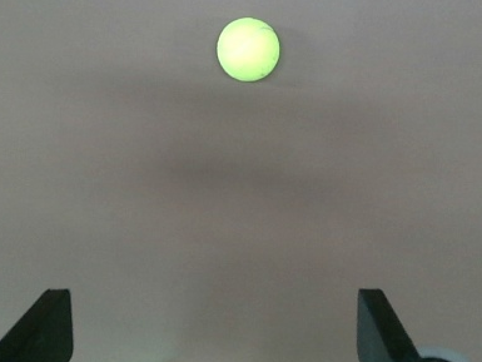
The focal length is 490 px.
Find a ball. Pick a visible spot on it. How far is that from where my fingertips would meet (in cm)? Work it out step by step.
Where the fingertips would meet: pixel (216, 296), depth ≈ 16.4 cm
Ball: pixel (249, 49), depth ≈ 49.6 cm
Forward = object depth − fingertip depth = 49.6 − 16.4 = 33.2 cm
Right of the fingertips ≈ 1.3 cm
Down from the fingertips ≈ -12.7 cm
Distance = √(forward² + right² + down²) = √(33.2² + 1.3² + (-12.7)²) = 35.6 cm
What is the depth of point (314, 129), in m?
0.566
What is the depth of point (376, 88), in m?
0.550
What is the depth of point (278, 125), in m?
0.566
